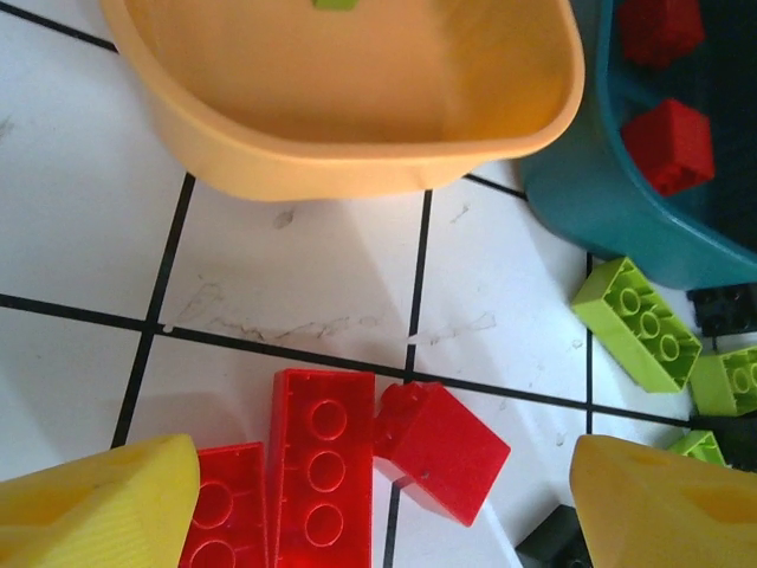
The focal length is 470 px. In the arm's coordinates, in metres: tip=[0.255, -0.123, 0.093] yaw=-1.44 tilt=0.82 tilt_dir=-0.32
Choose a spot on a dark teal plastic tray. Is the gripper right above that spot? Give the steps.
Dark teal plastic tray: at (692, 239)
Where the gripper would land: (298, 439)
Gap right in the image ≈ 0.148 m
Gap up in the image ≈ 0.076 m
Image right, in the arm's axes = (cos(yaw), sin(yaw)) = (cos(-1.44), sin(-1.44)) = (0.130, -0.991)
Image up, in the arm's axes = (-sin(yaw), cos(yaw)) = (0.991, 0.130)
Move = gap right × image right + gap up × image up = 0.148 × (0.130, -0.991) + 0.076 × (0.991, 0.130) = (0.095, -0.137) m
Target = tip + move = (0.255, -0.123) + (0.095, -0.137) = (0.350, -0.260) m
Length of the move = √(0.095² + (-0.137)²) = 0.167 m
Lined up (within 0.02 m)? 0.167 ≥ 0.02, so no
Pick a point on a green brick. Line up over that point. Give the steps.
Green brick: at (616, 304)
Where the gripper would land: (298, 439)
Gap right in the image ≈ 0.152 m
Gap up in the image ≈ 0.058 m
Image right, in the arm's axes = (cos(yaw), sin(yaw)) = (cos(-1.44), sin(-1.44)) = (0.130, -0.991)
Image up, in the arm's axes = (-sin(yaw), cos(yaw)) = (0.991, 0.130)
Move = gap right × image right + gap up × image up = 0.152 × (0.130, -0.991) + 0.058 × (0.991, 0.130) = (0.077, -0.143) m
Target = tip + move = (0.255, -0.123) + (0.077, -0.143) = (0.332, -0.266) m
Length of the move = √(0.077² + (-0.143)²) = 0.162 m
Lined up before moving (within 0.02 m)? 0.162 ≥ 0.02, so no
